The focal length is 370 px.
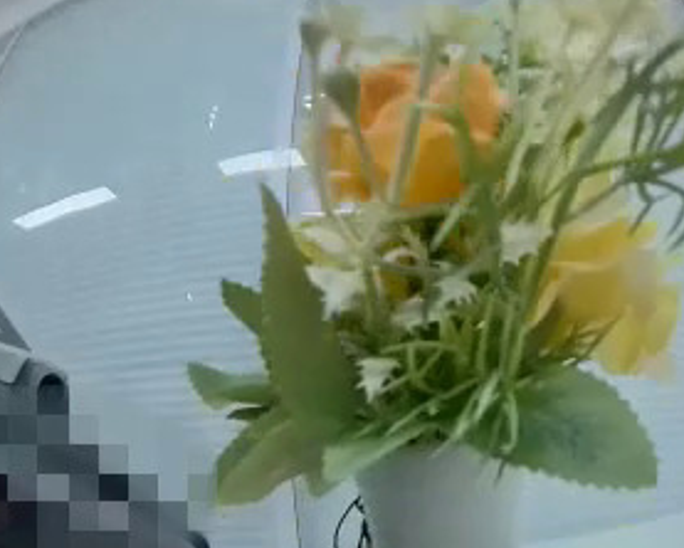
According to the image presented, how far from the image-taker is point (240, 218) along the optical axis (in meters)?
0.630

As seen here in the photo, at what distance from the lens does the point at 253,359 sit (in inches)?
21.35

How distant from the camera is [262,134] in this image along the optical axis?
0.685 meters

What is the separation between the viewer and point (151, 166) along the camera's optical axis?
712 millimetres

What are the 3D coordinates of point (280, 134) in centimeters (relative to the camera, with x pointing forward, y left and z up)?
(67.8, 10.9, 24.2)

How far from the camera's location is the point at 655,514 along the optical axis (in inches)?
15.01

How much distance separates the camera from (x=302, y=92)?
0.701m

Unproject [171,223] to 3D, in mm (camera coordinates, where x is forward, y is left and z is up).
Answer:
(655, 288, 94)

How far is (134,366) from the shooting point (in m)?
0.578

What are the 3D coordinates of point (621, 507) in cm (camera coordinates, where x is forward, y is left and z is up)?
(40.1, -43.9, -34.8)

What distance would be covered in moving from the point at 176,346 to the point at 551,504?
63.8 centimetres

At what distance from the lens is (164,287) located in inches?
24.19

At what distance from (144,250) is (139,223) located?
5.8cm

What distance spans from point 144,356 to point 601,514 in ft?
2.563

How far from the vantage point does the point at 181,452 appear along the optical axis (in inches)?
20.36
